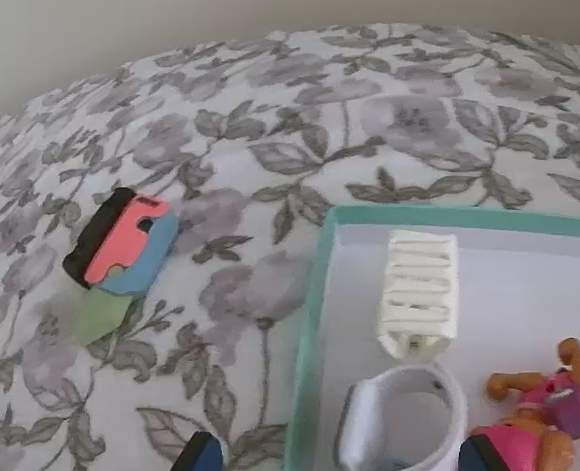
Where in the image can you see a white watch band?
(402,432)

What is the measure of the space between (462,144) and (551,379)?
0.611 feet

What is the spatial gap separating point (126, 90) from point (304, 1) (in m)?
0.233

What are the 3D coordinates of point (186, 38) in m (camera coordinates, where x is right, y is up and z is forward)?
(-0.143, 0.274, 0.512)

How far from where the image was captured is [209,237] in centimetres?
26.7

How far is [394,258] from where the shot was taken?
17.0 centimetres

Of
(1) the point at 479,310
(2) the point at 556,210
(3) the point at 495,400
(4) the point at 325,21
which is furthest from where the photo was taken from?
(4) the point at 325,21

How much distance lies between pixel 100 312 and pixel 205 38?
1.363 feet

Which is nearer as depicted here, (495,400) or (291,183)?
(495,400)

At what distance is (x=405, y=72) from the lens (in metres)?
0.351

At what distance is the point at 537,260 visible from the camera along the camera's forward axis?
20.5 cm

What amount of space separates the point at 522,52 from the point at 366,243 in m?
0.307

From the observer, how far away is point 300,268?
238 mm

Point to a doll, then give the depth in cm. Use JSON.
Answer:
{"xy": [544, 412], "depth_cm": 13.1}

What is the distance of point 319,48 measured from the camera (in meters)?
0.408

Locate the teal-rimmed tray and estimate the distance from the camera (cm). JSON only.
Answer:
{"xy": [308, 318], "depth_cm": 18.4}

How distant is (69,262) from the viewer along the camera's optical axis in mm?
250

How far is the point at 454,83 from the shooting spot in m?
0.331

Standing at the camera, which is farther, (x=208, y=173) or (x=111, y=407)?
(x=208, y=173)

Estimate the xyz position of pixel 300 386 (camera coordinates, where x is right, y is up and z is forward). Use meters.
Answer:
(0.004, -0.062, 0.164)
